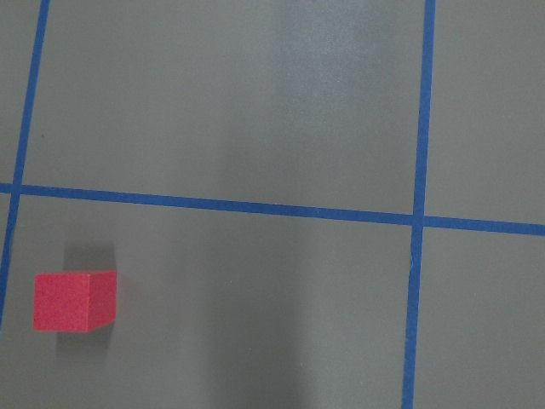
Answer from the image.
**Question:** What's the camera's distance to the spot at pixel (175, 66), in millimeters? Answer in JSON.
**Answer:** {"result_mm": 402}

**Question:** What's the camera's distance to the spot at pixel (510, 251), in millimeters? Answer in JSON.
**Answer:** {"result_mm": 360}

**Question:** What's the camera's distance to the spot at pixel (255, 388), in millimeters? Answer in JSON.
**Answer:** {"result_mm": 369}

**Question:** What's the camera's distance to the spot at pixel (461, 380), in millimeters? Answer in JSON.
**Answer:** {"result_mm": 354}

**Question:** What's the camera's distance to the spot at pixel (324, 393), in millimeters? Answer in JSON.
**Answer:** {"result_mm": 363}

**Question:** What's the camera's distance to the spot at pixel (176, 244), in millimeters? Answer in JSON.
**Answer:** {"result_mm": 387}

